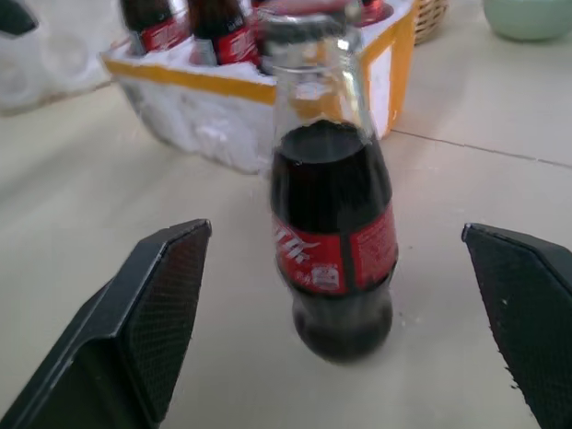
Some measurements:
**From where this photo was taken, how far away is the spot at pixel (29, 75)? (in centimeters)**
The spot at pixel (29, 75) sits about 50.5 centimetres away.

**What's the depth to the spot at pixel (325, 222)? (in centimeters)**
It's 13.5 centimetres away.

**Do you think the spot at pixel (395, 247) or the loose bottle at pixel (332, 204) is closer to the camera?**
Looks like the loose bottle at pixel (332, 204).

**How much distance separates the camera from the spot at pixel (297, 269)? (in centimeters)**
I'd estimate 15.3 centimetres.

**Measure how far the loose bottle at pixel (332, 204) and the spot at pixel (325, 222) are from each other. (in centimeters)**
They're about 0.7 centimetres apart.

